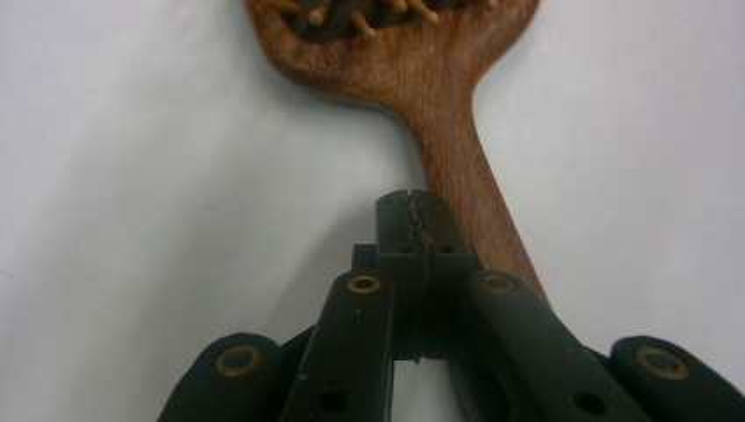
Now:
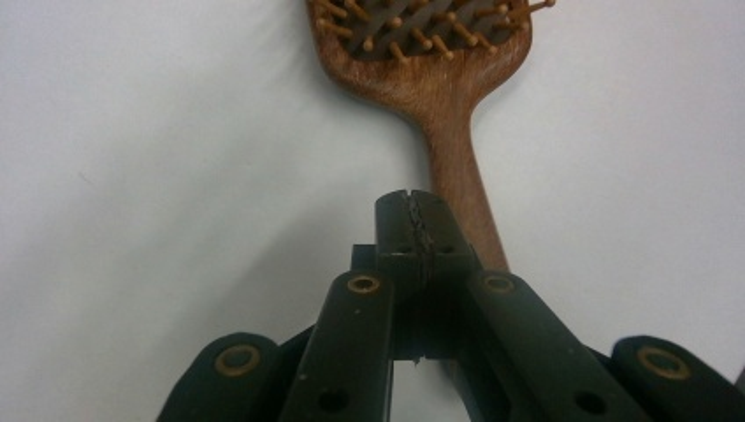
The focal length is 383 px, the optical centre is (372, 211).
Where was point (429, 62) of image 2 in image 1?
[408, 32]
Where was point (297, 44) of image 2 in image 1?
[237, 38]
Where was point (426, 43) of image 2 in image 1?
[398, 4]
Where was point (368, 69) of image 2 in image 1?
[326, 53]
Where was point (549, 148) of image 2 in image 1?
[574, 123]
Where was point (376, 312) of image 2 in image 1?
on the gripper
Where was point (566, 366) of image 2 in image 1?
on the gripper
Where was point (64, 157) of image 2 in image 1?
out of view
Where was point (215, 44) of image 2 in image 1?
[131, 53]
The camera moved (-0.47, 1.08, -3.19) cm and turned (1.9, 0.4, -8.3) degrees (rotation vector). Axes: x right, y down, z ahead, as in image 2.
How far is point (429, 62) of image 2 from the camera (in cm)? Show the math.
Same point in image 1: (408, 32)
Lens distortion: small
With the camera's turn undone = (408, 32) rotated by (-1.9, -0.4, 8.3) degrees = (429, 54)
Parallax in y = 54 - 62 = -8 px, too small to triangulate
Estimated depth ≈ 13.6 cm
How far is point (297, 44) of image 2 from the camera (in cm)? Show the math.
Same point in image 1: (237, 38)
Lens distortion: small
With the camera's turn undone = (237, 38) rotated by (-1.9, -0.4, 8.3) degrees = (261, 35)
Parallax in x = 261 - 297 = -36 px
Pixels from centre = 261 - 372 = -111 px
Depth = (focal length × move right - pixels from centre × move ahead) / parallax = (383 × (-0.47) - (-111) × (-3.19)) / (-36) = (-180.01 - 354.09) / (-36) = -534.1 / (-36) = 14.8 cm
